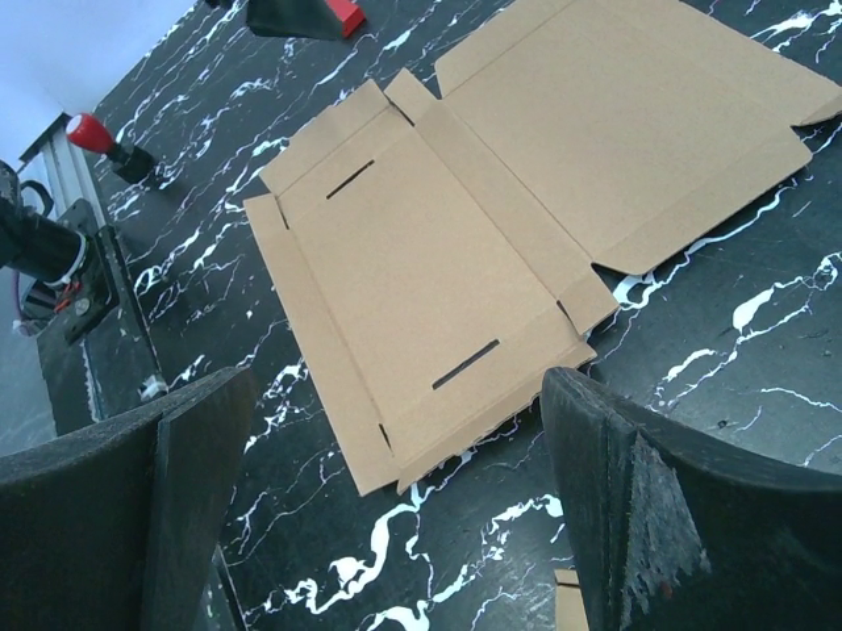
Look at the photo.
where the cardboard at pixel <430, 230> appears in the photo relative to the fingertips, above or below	Above.
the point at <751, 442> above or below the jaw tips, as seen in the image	Below.
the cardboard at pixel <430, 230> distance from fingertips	232 mm.
